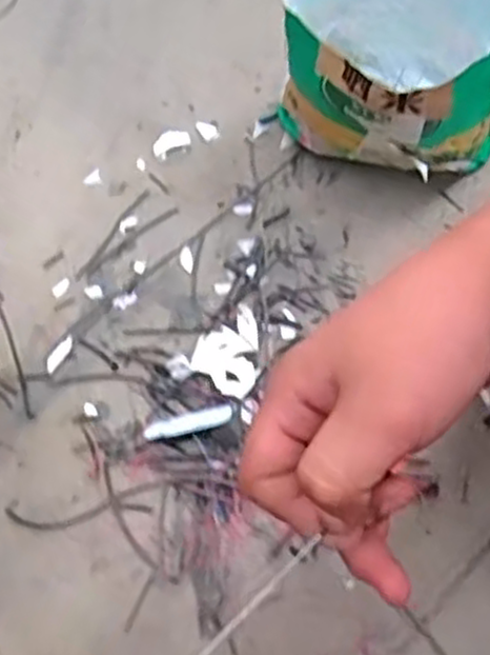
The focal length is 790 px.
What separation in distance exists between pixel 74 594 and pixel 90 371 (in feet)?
0.71

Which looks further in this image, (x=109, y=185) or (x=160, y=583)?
(x=109, y=185)

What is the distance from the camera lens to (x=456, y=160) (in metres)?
0.84

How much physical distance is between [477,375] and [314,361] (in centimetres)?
5.8

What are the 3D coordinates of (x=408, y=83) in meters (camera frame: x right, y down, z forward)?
(0.210, -0.314, 0.975)

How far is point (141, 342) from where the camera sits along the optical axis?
90.5 centimetres

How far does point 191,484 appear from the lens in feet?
2.73

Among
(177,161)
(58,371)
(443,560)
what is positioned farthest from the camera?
(177,161)

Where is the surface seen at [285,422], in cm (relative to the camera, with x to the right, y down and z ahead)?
(1.6, 3.4, 30.3)

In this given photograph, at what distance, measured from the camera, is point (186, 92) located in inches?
40.55

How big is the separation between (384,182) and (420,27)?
0.616 feet

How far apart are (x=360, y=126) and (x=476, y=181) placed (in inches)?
8.15

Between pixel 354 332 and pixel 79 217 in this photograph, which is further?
pixel 79 217

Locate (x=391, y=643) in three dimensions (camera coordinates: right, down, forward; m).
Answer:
(0.136, 0.281, 0.762)

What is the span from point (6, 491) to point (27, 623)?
0.13 metres

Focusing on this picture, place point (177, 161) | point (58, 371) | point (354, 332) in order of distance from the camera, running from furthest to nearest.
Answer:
point (177, 161)
point (58, 371)
point (354, 332)

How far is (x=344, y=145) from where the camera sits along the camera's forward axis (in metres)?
0.86

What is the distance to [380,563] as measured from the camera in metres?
0.32

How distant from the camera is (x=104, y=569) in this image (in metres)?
0.82

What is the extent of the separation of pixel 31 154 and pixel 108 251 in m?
0.18

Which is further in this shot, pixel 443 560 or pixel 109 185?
pixel 109 185

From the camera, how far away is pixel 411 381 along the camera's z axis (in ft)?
0.88

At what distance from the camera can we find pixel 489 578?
767 mm
